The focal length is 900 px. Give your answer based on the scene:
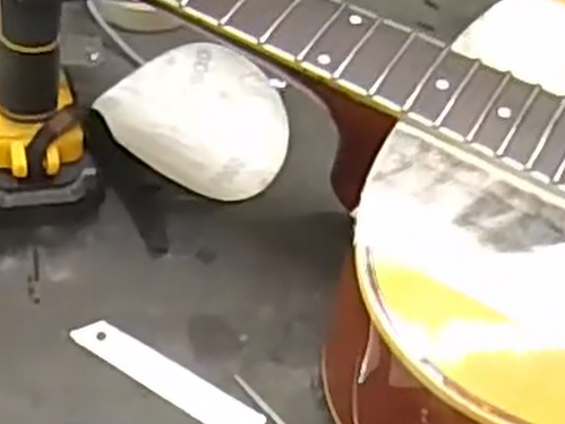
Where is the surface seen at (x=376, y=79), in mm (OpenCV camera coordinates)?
(42, -59, 424)

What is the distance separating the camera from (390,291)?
1.183 ft

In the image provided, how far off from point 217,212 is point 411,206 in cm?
15.6

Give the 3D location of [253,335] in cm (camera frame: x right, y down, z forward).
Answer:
(-1.6, 6.4, 46.6)

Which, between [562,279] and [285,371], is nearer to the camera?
[562,279]

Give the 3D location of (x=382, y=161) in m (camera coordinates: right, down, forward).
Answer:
(0.043, -0.021, 0.405)

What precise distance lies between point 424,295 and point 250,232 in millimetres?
164

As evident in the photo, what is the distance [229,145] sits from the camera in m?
0.544

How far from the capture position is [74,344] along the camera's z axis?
0.449 m

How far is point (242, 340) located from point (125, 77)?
0.677 feet

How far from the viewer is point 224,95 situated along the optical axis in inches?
22.08

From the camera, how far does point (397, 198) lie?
38.9cm

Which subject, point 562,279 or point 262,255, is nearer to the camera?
point 562,279

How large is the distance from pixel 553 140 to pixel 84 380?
0.248 meters

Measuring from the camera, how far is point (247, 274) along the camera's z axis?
48.8 centimetres

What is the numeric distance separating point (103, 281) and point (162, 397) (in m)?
0.076

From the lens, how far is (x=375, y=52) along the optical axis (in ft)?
1.428

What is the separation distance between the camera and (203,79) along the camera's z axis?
22.42 inches

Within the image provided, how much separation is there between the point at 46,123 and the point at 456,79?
204 millimetres

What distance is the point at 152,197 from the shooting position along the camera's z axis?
51.9cm
